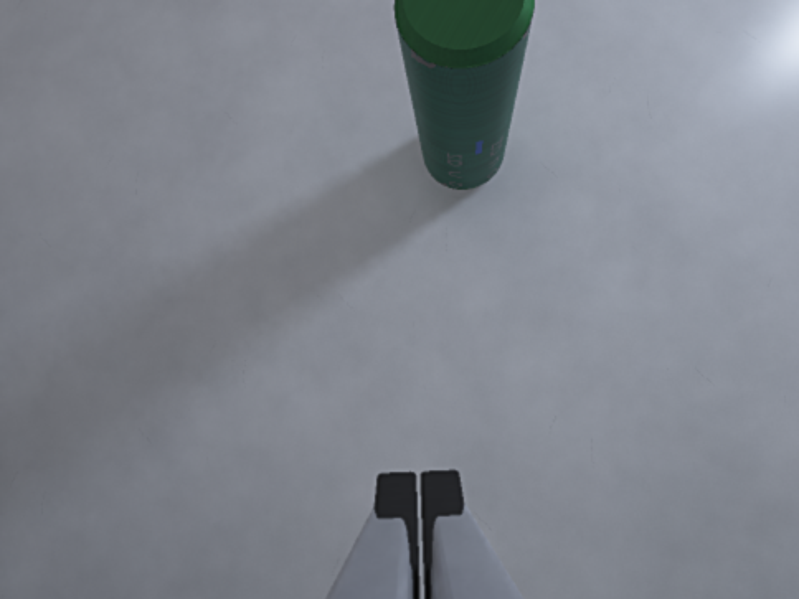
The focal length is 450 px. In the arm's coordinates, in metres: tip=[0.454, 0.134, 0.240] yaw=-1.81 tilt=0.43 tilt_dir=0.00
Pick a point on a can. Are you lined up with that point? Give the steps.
Can: pixel (463, 70)
Spot straight below the gripper: (448, 397)
Gap right in the picture ≈ 0.014 m
Gap up in the picture ≈ 0.131 m
Picture right, in the arm's axes = (cos(yaw), sin(yaw)) = (cos(-1.81), sin(-1.81)) = (-0.237, -0.972)
Picture up, in the arm's axes = (-sin(yaw), cos(yaw)) = (0.972, -0.237)
Move = gap right · picture right + gap up · picture up = 0.014 · (-0.237, -0.972) + 0.131 · (0.972, -0.237) = (0.124, -0.045) m
Goal = tip + move = (0.454, 0.134) + (0.124, -0.045) = (0.578, 0.089) m
Length of the move = √(0.124² + (-0.045)²) = 0.132 m
Lined up (within 0.02 m)? 0.132 ≥ 0.02, so no
